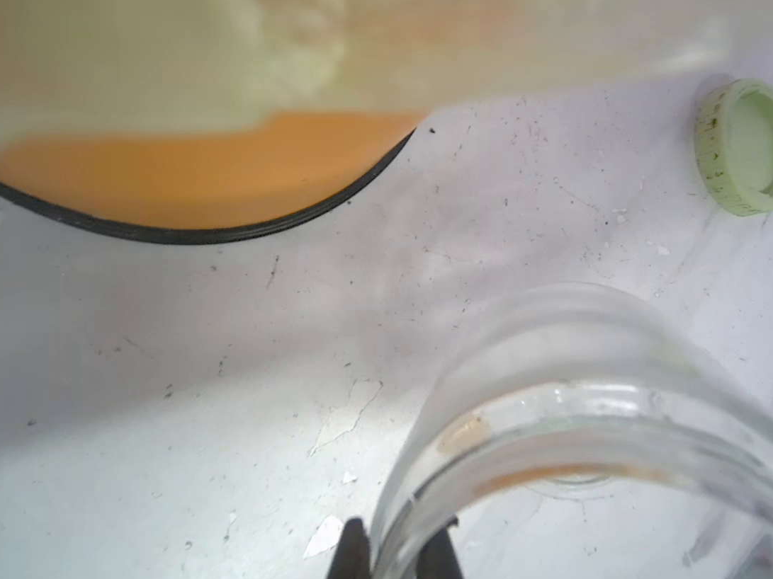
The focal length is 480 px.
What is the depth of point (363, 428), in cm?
20.5
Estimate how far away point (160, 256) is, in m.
0.179
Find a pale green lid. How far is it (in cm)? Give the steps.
Position in the image: (745, 124)
Opposite edges: (734, 82), (759, 212)
Size in pixels = √((759 - 734)² + (212 - 82)²) = 132 px
Real size ≈ 7.7 cm
Depth = focal length × real size / size in pixels = 480 × 7.7 / 132 = 28.0 cm
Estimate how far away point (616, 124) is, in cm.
27.2
